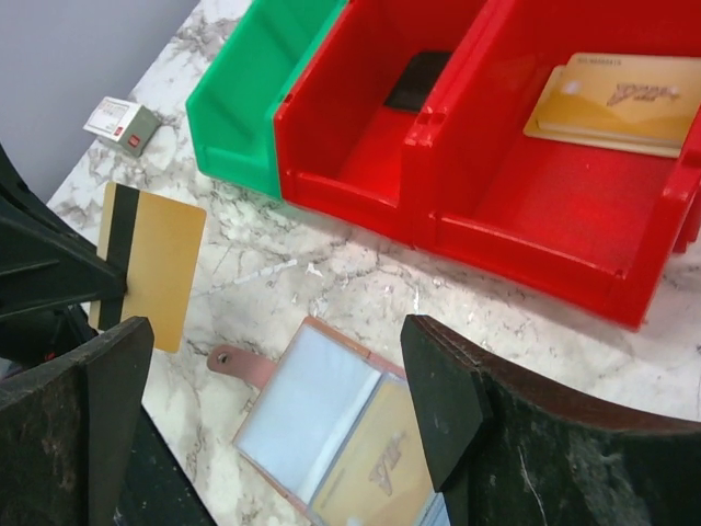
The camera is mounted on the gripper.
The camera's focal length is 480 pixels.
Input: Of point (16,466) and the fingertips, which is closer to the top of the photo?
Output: the fingertips
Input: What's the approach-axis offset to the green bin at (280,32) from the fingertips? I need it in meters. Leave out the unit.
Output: 0.369
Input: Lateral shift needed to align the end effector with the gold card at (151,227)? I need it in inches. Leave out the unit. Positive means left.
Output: +2.6
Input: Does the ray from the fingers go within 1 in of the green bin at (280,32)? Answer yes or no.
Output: no
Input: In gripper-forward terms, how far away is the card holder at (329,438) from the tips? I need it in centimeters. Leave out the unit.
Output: 2.1
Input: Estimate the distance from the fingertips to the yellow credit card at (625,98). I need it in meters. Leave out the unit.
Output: 0.259
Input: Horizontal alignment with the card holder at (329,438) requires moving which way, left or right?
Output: right
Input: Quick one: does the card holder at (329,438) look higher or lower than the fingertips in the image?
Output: lower
